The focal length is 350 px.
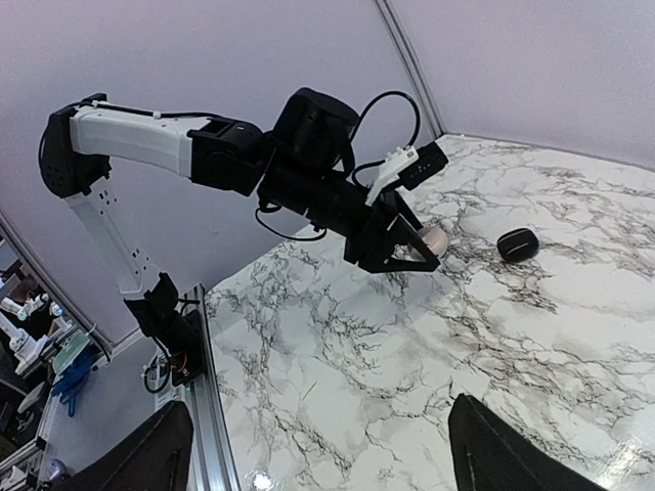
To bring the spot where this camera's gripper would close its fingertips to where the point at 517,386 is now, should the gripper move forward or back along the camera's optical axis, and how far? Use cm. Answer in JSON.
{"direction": "forward", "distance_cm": 18.0}

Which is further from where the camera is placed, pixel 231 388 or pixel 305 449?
pixel 231 388

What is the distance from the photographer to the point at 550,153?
21.14 inches

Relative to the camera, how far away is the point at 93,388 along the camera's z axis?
2.098 ft

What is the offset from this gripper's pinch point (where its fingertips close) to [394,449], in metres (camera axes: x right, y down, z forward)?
(0.069, 0.140, 0.191)

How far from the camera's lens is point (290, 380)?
0.425 meters

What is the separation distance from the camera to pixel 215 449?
378 millimetres

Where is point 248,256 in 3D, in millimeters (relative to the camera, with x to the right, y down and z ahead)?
(-166, 31, 820)

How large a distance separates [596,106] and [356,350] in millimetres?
546

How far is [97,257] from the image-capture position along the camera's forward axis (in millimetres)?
689

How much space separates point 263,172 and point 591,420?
38.0 cm

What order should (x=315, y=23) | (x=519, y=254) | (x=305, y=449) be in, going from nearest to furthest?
(x=305, y=449) < (x=519, y=254) < (x=315, y=23)

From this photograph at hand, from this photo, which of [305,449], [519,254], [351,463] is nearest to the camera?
[351,463]

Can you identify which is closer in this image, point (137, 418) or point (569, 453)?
point (569, 453)

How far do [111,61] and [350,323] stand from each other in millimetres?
682

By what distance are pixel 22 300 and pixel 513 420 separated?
1.500 metres

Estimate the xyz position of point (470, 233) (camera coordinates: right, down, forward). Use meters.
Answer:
(0.222, -0.014, 0.485)

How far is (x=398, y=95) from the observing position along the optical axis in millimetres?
835

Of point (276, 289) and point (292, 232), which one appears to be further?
point (292, 232)

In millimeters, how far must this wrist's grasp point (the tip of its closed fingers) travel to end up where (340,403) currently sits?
295

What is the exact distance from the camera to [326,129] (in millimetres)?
315

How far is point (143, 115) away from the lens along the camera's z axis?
1.156 ft

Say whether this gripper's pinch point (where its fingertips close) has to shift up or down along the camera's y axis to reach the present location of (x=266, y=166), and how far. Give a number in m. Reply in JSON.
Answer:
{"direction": "up", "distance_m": 0.128}

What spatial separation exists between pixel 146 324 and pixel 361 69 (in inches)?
28.49

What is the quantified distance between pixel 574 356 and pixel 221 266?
722 millimetres

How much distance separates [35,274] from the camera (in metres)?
0.621

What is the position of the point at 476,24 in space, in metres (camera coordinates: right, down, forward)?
(0.311, -0.431, 0.554)
